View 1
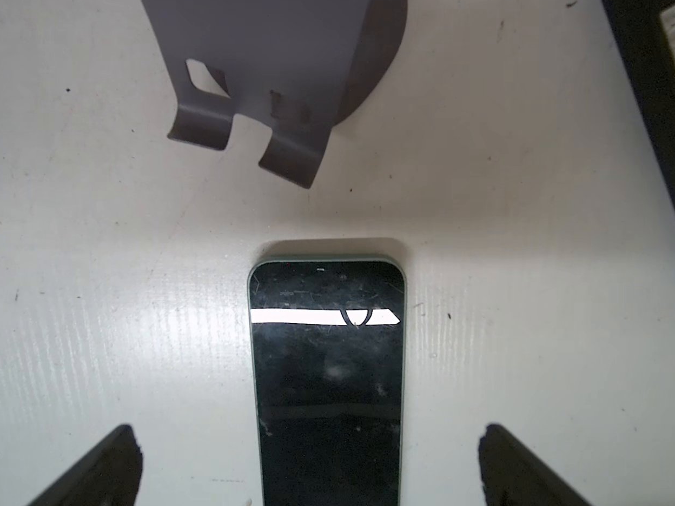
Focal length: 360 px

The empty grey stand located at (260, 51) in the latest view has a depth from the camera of 9.5 cm.
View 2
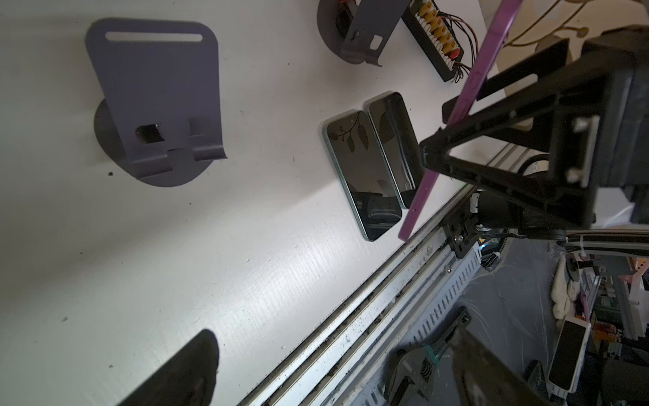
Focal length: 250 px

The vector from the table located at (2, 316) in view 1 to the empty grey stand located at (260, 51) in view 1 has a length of 18.6 cm.
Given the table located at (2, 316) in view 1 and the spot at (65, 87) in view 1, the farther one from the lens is the table located at (2, 316) in view 1.
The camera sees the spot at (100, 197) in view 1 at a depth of 15.9 cm.
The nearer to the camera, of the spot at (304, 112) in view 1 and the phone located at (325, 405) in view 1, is the spot at (304, 112) in view 1.
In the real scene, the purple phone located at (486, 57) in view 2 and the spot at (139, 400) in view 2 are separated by 16.7 cm, point to point.
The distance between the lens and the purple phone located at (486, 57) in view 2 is 11.1 cm.
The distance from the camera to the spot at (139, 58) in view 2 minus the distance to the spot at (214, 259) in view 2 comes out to -10.2 cm.
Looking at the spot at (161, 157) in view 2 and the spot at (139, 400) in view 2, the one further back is the spot at (161, 157) in view 2.
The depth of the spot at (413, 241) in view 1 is 16.8 cm.
